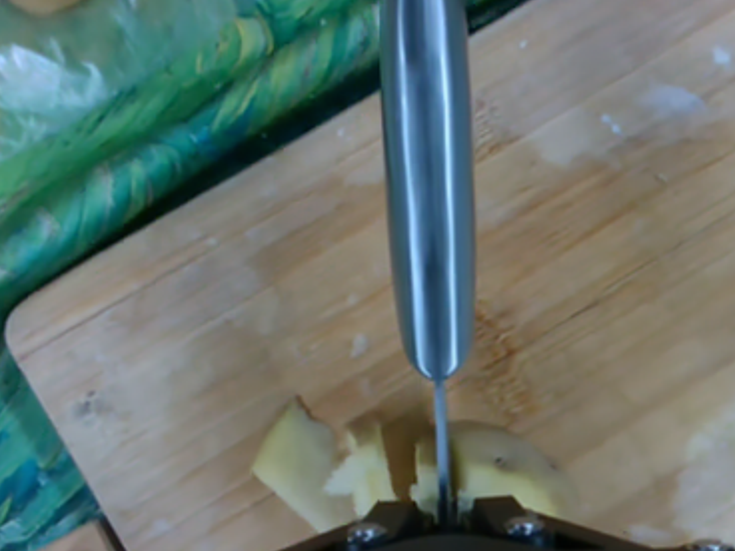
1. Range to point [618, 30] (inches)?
11.1 in
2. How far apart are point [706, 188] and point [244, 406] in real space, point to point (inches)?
6.4 in
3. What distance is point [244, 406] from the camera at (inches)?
11.6 in
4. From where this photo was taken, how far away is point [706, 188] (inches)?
11.0 in
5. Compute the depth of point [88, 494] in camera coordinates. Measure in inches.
12.3 in
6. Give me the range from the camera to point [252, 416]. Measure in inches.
11.5 in
